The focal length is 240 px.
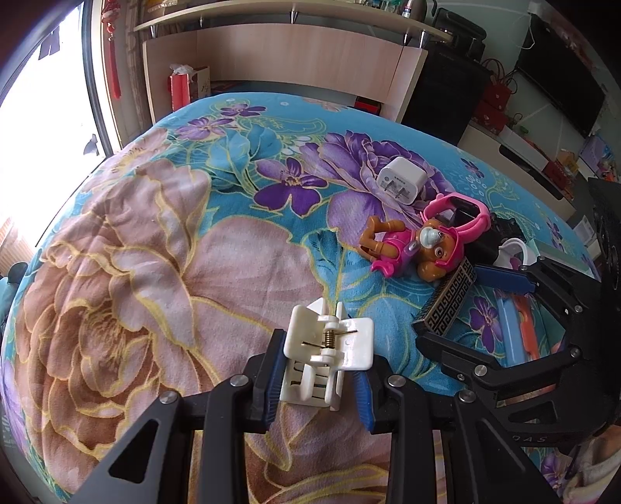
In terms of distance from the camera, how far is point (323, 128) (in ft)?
0.891

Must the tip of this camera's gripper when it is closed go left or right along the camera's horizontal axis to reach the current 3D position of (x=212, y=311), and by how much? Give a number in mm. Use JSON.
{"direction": "left", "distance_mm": 58}

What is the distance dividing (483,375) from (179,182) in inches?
9.61

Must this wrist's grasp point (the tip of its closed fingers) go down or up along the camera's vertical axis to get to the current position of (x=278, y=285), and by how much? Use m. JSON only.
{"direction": "up", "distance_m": 0.028}

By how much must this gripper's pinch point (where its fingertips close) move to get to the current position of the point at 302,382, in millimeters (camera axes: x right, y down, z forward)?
(-5, 13, -35)

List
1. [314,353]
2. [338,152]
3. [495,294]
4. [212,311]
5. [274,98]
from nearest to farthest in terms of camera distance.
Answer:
[314,353]
[212,311]
[495,294]
[338,152]
[274,98]

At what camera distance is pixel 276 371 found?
83 mm

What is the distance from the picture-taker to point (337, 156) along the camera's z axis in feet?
0.768

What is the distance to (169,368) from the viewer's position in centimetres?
10.5

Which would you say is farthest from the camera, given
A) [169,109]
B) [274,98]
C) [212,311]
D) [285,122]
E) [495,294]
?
[169,109]

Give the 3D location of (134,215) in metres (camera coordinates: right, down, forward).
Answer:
(-0.139, -0.045, 0.140)

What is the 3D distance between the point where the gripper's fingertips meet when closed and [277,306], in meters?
0.027

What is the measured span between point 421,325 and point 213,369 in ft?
0.400

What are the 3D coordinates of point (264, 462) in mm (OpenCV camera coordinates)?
(-25, 95, 90)

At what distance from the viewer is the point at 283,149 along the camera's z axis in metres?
0.223

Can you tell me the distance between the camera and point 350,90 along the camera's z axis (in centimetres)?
105.3

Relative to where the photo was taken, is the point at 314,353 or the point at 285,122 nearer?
the point at 314,353

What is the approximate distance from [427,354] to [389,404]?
75 mm

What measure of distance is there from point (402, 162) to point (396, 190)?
0.117ft

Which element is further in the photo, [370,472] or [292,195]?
[292,195]

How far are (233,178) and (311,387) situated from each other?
0.551 feet

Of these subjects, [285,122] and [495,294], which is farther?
[285,122]

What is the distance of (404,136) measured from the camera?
0.307 meters

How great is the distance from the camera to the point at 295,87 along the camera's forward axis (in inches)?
47.08

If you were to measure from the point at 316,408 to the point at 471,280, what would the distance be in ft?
0.477

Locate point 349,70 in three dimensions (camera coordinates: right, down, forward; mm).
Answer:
(187, -1111, 939)

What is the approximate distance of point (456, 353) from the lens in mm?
109
